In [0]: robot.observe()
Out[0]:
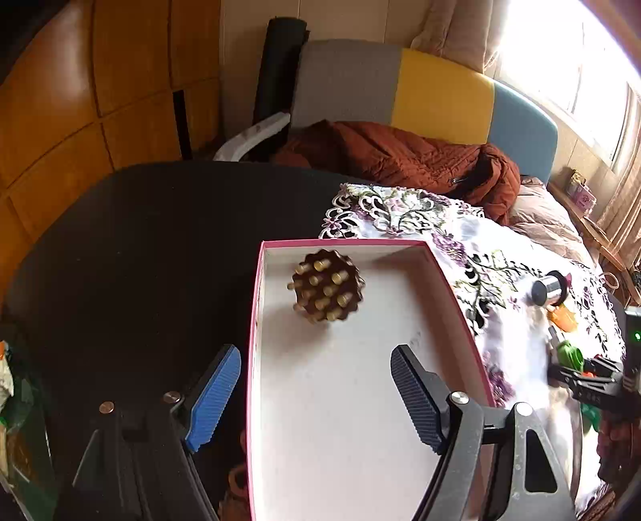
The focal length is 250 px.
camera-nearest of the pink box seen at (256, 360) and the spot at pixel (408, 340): The pink box seen at (256, 360)
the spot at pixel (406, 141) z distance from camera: 25.6 in
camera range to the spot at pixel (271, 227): 12.5 in
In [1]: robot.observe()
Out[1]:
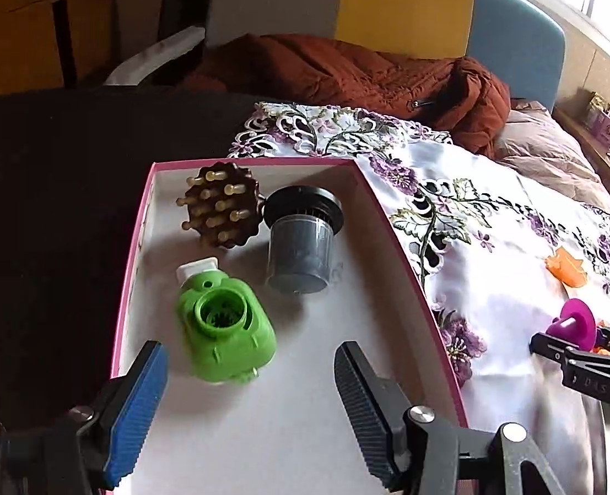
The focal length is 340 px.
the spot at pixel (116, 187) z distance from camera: 11.4 in
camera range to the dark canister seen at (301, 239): 8.4 in
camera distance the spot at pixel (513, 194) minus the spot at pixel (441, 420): 13.5 in
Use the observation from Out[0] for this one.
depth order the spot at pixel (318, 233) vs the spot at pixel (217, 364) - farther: The spot at pixel (318, 233)
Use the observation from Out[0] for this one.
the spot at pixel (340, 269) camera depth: 7.9 in
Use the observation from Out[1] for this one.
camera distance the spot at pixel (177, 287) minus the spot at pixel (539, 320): -1.8 in
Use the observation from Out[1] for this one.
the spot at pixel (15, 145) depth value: 12.6 in
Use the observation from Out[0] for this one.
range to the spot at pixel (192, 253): 11.1 in
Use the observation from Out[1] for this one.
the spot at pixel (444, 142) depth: 18.7 in
